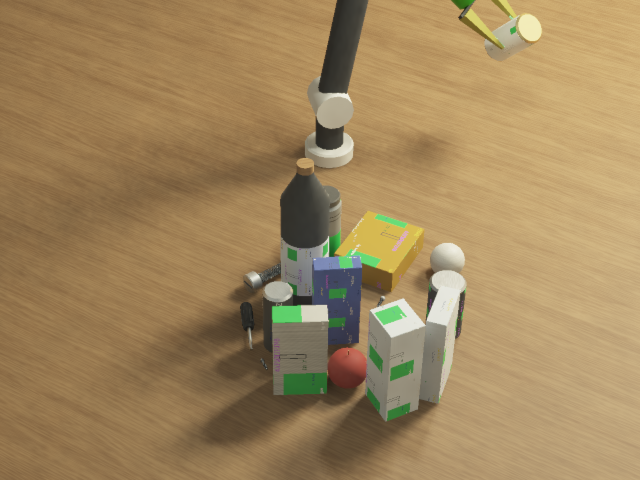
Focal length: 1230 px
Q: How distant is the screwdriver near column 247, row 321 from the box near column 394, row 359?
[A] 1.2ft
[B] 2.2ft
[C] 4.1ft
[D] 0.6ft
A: A
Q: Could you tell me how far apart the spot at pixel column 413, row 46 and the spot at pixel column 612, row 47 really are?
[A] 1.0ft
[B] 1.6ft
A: B
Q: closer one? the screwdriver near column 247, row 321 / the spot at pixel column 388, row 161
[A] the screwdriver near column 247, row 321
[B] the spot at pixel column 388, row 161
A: A
